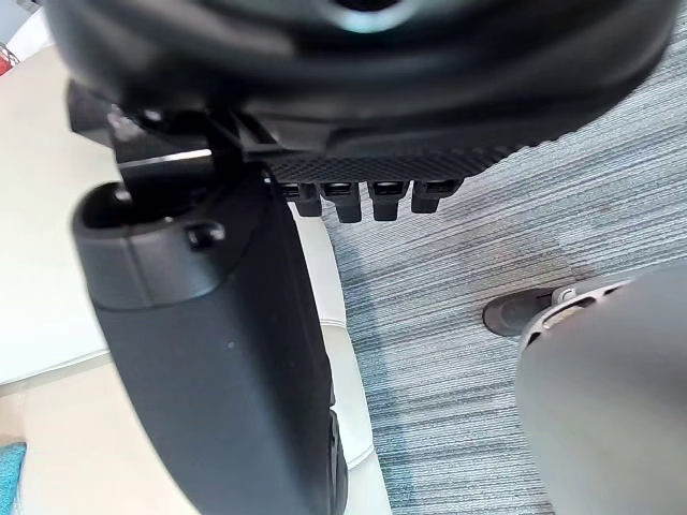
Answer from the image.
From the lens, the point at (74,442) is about 33.9 centimeters away.
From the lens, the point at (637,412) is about 14.1 centimeters away.
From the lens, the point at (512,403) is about 54.1 centimeters away.
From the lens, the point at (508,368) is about 55.1 centimeters away.
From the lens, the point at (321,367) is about 7.5 centimeters away.
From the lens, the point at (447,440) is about 56.7 centimeters away.
